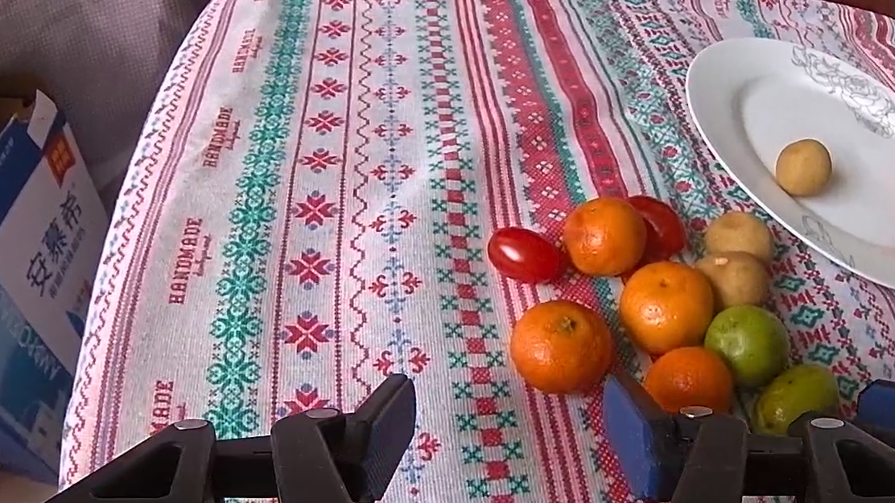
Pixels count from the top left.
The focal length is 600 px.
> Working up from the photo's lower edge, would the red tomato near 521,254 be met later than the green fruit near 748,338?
yes
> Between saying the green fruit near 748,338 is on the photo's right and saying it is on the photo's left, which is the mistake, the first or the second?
the second
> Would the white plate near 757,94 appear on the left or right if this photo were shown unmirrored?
right
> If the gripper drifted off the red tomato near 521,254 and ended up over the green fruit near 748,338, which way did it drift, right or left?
right
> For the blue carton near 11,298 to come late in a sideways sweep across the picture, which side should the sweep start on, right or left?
right
